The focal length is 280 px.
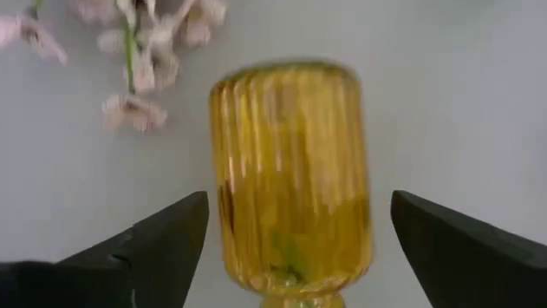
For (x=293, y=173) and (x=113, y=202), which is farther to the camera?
(x=113, y=202)

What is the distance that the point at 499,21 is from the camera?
15.1cm

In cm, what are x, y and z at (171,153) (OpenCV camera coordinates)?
(-5.1, 0.0, 14.0)

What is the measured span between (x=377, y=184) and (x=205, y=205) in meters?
0.09

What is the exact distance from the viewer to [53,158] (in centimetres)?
13.7

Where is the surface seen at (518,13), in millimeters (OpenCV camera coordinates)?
(134, -77, 151)

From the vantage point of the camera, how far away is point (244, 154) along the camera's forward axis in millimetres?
91

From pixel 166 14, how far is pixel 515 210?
0.667ft

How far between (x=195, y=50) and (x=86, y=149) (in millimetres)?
73

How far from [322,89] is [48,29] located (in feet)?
0.47

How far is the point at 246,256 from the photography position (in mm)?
91

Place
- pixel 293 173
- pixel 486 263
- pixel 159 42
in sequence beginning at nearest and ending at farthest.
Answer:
pixel 486 263, pixel 293 173, pixel 159 42

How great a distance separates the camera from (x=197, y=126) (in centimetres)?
14.1

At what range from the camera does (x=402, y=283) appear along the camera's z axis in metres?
0.14

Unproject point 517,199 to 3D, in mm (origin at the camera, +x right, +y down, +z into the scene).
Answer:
(131, 25, 149)

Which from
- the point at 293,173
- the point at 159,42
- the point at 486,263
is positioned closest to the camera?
the point at 486,263

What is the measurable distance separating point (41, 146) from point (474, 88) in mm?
226

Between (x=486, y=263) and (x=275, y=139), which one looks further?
(x=275, y=139)

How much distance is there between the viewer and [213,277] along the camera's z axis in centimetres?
13.9

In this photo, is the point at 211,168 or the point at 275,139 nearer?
the point at 275,139

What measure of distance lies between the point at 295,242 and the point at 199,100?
8.8 centimetres

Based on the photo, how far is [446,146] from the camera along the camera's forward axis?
14.8cm

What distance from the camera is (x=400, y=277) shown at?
0.14 m
